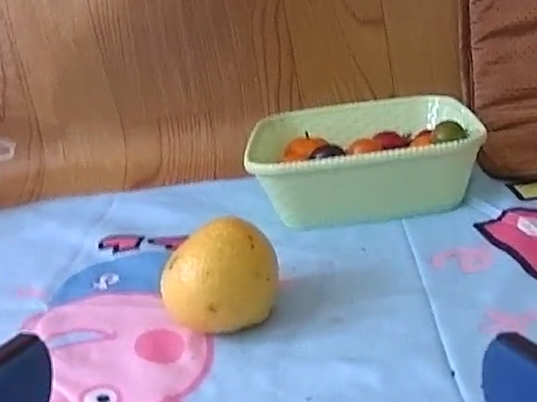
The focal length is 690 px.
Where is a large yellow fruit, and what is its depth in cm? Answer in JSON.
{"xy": [220, 281], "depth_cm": 34.5}
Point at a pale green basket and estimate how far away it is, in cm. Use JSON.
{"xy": [384, 185], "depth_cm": 45.7}
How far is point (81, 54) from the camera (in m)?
0.633
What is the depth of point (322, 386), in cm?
31.7
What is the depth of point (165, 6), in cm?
61.0
